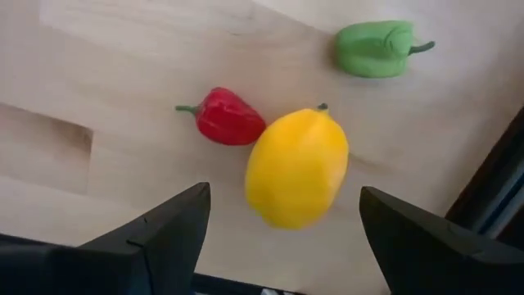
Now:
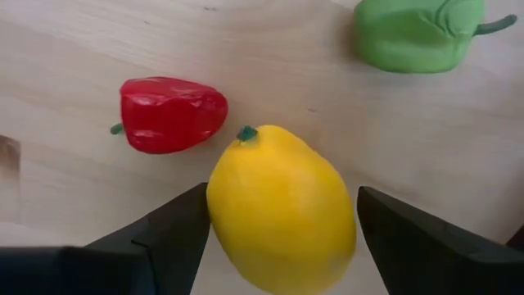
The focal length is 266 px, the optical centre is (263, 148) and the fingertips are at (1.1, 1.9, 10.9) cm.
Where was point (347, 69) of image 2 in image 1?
[331, 75]
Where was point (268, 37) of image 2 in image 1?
[276, 53]
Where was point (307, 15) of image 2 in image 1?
[303, 39]
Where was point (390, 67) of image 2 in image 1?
[359, 74]
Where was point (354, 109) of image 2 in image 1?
[336, 103]
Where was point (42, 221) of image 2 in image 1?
[102, 193]
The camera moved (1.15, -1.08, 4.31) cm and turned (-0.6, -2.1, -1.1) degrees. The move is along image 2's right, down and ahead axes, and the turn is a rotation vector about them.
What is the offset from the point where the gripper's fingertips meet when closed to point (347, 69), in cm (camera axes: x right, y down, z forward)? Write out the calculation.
In image 1: (331, 75)
Lens distortion: small
Corrected for the turn = (331, 75) rotated by (0.6, 2.1, 1.1) degrees = (343, 73)
Parallax in x = 343 − 347 = -4 px, too small to triangulate
Depth ≈ 10.3 cm
Right of the camera = (x − centre x) × depth / focal length = (347 − 263) × 10.3 / 266 = 3.3 cm
Down from the camera = (y − centre y) × depth / focal length = (69 − 148) × 10.3 / 266 = -3.1 cm
Offset = (right, down, depth) − fingertips = (3.3, -3.1, 10.3) − (1.1, 1.9, 10.9) = (2.2, -5.0, -0.6) cm
Is that point where the fingertips would close? no
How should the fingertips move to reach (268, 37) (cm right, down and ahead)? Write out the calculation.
In image 1: (276, 53)
Lens distortion: small
Corrected for the turn = (276, 53) rotated by (0.6, 2.1, 1.1) degrees = (288, 50)
Parallax in x = 288 − 268 = 20 px
Pixels from centre = 288 − 263 = 25 px
Depth = (focal length × move right − pixels from centre × move ahead) / parallax = (266 × 1.15 − 25 × 4.31) / 20 = (305.9 − 107.75) / 20 = 198.15 / 20 = 9.9 cm
Right of the camera = (x − centre x) × depth / focal length = (268 − 263) × 9.9 / 266 = 0.2 cm
Down from the camera = (y − centre y) × depth / focal length = (37 − 148) × 9.9 / 266 = -4.1 cm
Offset = (right, down, depth) − fingertips = (0.2, -4.1, 9.9) − (1.1, 1.9, 10.9) = (-0.9, -6.0, -1.0) cm
Is that point where the fingertips would close? no
